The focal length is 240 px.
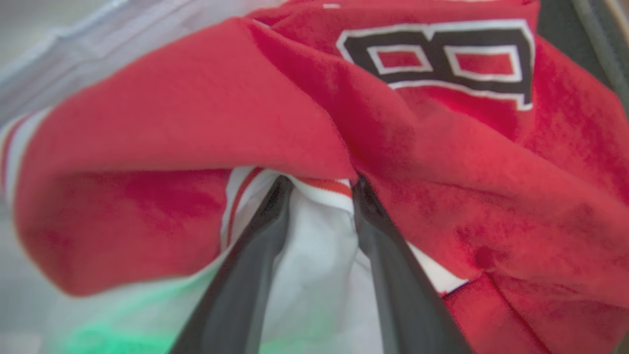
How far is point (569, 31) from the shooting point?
16.0cm

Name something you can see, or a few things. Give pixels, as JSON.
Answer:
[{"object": "clothing", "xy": [196, 108]}]
